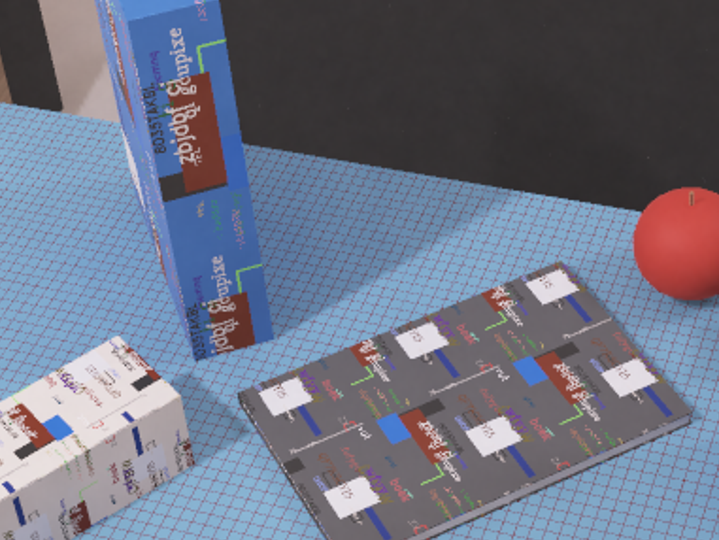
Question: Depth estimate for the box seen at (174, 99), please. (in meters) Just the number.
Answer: 1.29

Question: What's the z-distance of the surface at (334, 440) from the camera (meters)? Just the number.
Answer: 1.36

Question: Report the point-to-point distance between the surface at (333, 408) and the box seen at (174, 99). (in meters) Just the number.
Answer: 0.23

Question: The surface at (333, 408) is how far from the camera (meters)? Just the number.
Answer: 1.38

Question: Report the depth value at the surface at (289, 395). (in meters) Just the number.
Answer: 1.39

